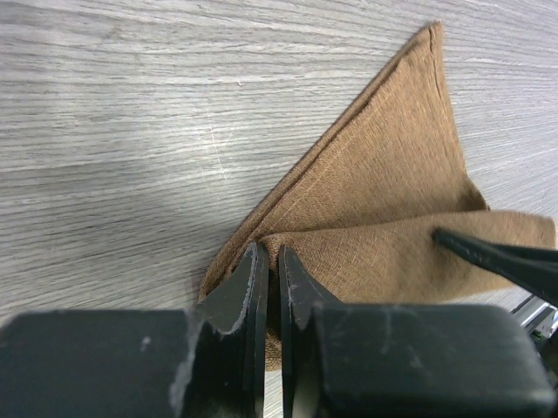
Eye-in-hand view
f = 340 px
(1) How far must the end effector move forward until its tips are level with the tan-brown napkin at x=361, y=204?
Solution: 4.7 cm along the approach axis.
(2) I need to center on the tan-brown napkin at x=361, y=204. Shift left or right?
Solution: It's right for the tan-brown napkin at x=361, y=204.
